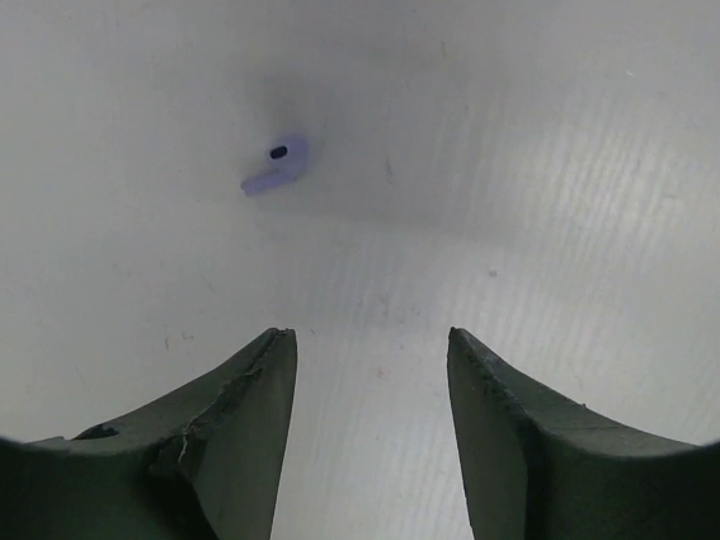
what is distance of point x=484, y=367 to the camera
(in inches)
4.2
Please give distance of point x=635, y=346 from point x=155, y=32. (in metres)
0.214
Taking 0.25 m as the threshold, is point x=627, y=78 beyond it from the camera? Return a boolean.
false
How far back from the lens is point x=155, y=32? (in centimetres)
17.9
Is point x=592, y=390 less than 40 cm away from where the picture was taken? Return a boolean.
true
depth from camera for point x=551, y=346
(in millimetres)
196
